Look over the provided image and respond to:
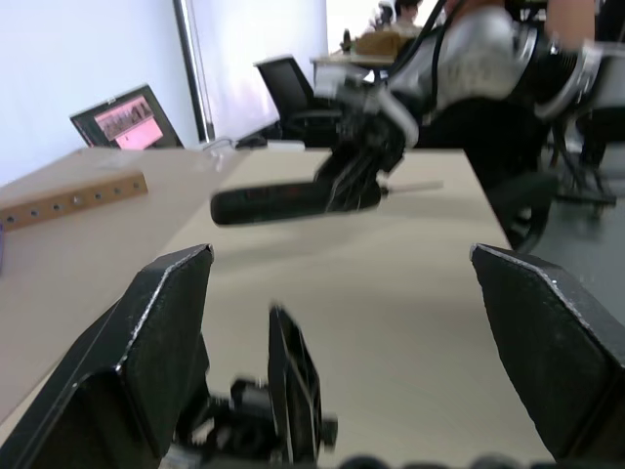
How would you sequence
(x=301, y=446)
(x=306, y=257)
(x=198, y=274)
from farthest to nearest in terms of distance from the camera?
(x=306, y=257) > (x=301, y=446) > (x=198, y=274)

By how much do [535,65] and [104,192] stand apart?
0.559 meters

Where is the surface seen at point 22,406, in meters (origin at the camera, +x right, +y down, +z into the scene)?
(-0.213, 0.125, 0.284)

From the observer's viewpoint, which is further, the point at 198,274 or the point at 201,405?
the point at 201,405

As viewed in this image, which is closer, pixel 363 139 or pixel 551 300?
pixel 551 300

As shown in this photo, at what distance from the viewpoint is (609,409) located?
0.197ft

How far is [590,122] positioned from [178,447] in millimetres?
399

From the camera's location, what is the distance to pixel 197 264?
0.089 metres

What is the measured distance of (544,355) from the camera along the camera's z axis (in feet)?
0.237

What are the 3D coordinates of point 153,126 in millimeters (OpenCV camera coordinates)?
(-466, -321, 1135)

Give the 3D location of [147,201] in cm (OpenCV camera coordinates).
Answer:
(-24.8, -5.1, 58.3)

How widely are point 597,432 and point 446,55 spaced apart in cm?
31.7

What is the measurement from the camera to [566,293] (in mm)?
70

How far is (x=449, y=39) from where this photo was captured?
31.4 cm

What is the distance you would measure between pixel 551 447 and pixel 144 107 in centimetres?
124.1

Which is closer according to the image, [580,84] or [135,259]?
[580,84]

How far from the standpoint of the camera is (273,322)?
14.3cm

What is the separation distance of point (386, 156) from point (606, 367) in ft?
1.046

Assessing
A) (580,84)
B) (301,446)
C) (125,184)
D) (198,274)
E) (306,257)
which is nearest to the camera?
(198,274)

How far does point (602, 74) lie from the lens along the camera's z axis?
30.3 cm

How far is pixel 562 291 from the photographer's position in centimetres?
7.0

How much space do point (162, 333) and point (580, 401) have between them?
0.236ft

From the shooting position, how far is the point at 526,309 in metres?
0.077
